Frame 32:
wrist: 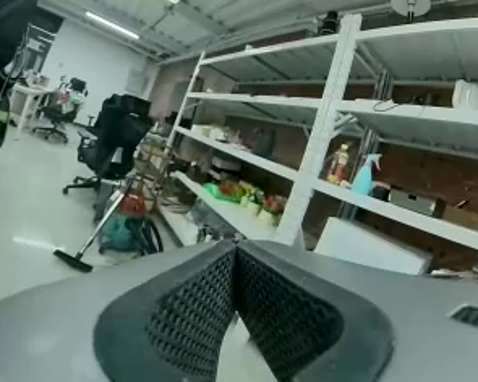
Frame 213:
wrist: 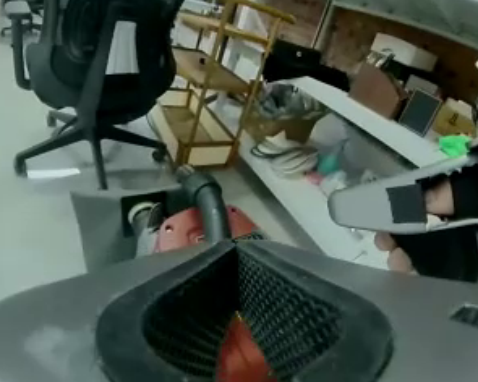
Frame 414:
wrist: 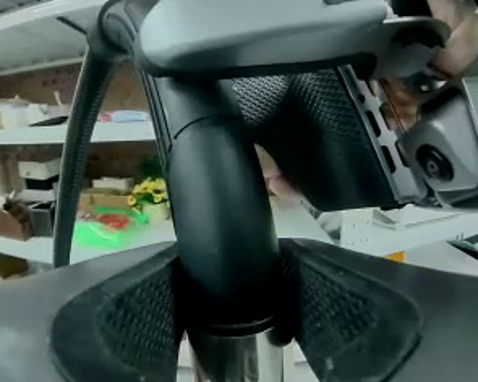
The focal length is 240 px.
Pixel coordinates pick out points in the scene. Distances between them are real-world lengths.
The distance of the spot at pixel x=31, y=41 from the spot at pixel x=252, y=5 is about 4.1 ft.
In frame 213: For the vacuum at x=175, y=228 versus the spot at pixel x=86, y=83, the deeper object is the spot at pixel x=86, y=83.
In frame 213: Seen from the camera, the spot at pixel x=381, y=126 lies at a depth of 2.0 ft.
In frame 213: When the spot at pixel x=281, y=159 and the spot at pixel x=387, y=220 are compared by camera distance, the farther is the spot at pixel x=281, y=159.
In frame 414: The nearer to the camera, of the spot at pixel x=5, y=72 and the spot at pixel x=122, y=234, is the spot at pixel x=122, y=234.
